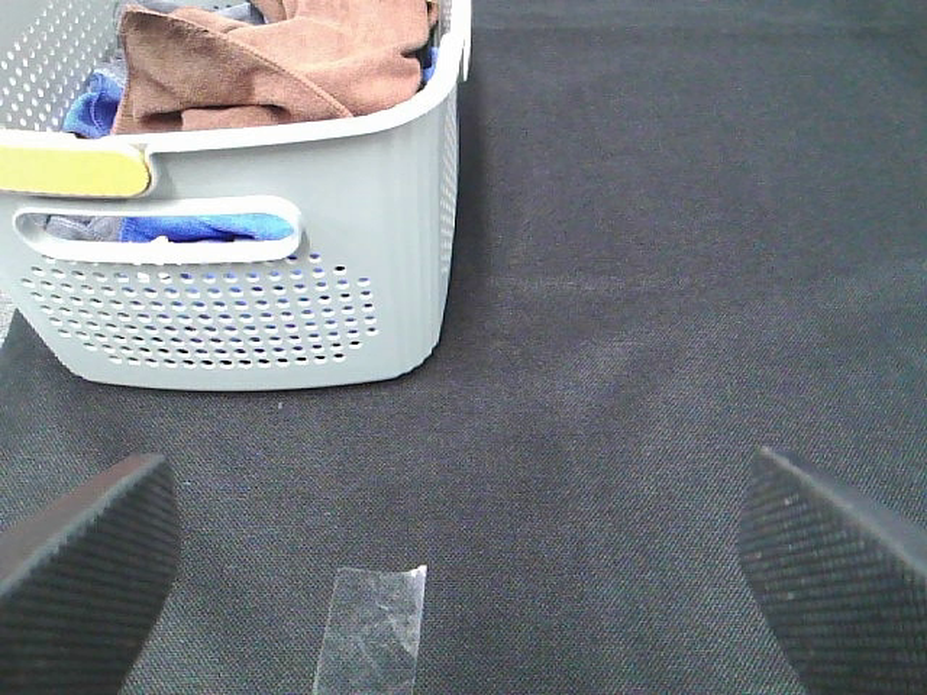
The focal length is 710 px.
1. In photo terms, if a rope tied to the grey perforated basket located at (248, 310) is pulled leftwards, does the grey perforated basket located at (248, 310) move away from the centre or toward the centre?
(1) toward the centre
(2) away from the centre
2
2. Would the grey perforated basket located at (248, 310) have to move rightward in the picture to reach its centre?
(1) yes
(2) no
1
